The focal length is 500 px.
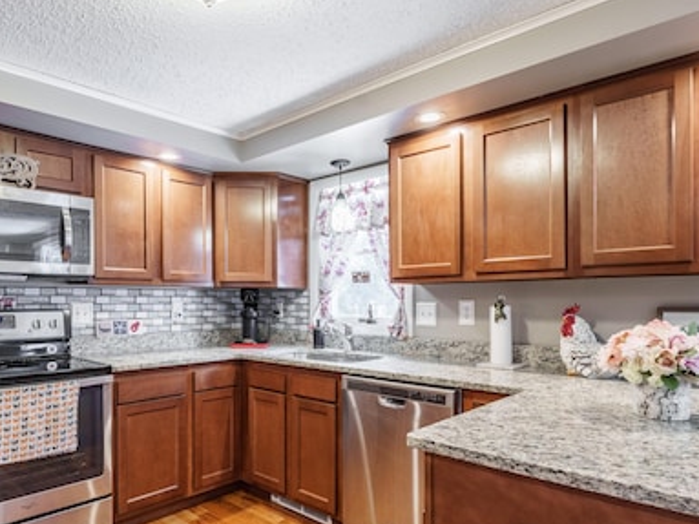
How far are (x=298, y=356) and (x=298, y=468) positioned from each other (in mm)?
634

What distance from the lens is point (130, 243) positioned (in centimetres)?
286

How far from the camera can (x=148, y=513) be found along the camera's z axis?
255 cm

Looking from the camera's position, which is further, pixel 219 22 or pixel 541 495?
pixel 219 22

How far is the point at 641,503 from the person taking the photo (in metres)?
0.92

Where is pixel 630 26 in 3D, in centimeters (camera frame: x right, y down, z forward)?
(92, -76, 185)

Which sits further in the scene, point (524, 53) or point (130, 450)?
point (130, 450)

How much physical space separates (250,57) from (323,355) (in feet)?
5.52

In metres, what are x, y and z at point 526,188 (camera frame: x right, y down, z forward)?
(0.77, -0.31, 2.34)

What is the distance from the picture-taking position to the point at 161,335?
330 centimetres

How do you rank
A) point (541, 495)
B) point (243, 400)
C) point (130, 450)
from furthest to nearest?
point (243, 400) → point (130, 450) → point (541, 495)

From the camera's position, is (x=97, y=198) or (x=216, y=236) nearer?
(x=97, y=198)

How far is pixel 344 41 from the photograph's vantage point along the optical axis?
215 cm

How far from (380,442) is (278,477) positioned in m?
0.80

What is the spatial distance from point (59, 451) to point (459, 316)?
2162 millimetres

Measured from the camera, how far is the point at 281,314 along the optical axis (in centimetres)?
377

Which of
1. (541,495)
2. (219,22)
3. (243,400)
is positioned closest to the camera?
(541,495)

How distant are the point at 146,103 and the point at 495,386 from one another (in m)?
2.23

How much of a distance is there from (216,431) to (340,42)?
2.17 m

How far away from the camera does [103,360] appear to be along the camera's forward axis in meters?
2.66

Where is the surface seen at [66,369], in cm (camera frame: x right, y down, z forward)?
(-136, 52, 224)

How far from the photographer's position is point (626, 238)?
6.79 feet

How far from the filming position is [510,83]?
2.20m
